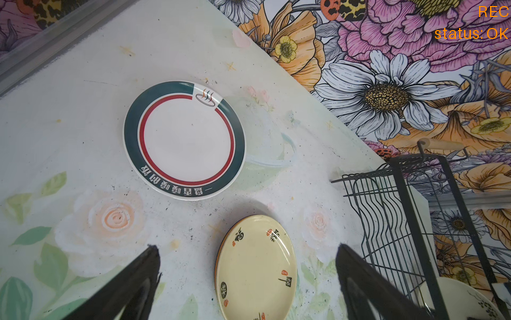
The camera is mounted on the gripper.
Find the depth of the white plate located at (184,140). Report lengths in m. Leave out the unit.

0.281

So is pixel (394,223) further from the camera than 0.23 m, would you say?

yes

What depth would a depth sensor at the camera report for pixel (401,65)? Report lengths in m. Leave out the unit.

0.408

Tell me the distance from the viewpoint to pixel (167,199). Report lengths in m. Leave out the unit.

0.272

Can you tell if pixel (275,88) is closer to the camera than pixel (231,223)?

no

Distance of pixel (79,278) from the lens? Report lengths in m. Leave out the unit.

0.206

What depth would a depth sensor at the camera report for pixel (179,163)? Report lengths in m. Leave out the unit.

0.267

